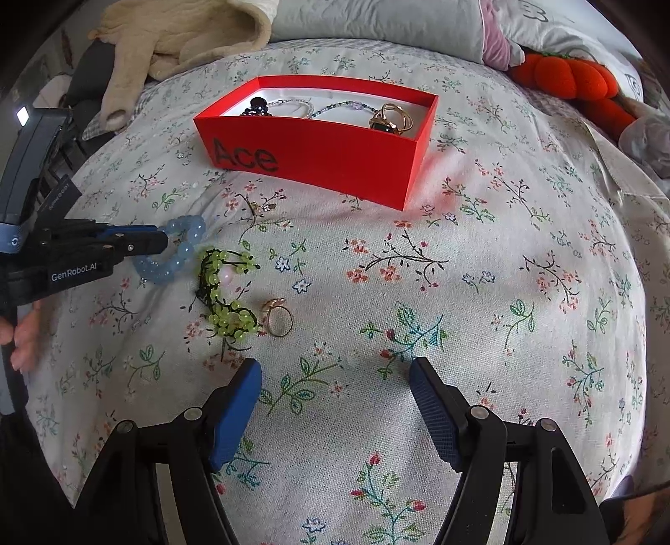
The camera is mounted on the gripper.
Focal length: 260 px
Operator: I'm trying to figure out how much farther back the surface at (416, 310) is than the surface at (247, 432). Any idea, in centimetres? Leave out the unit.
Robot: 2.8
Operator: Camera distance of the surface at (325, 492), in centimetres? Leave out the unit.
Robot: 9.0
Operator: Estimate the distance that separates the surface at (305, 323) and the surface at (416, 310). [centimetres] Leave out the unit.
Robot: 5.8
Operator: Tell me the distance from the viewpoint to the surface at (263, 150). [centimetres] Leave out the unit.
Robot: 16.2
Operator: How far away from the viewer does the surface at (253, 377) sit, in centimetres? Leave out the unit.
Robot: 10.2
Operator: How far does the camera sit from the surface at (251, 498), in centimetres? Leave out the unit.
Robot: 8.7
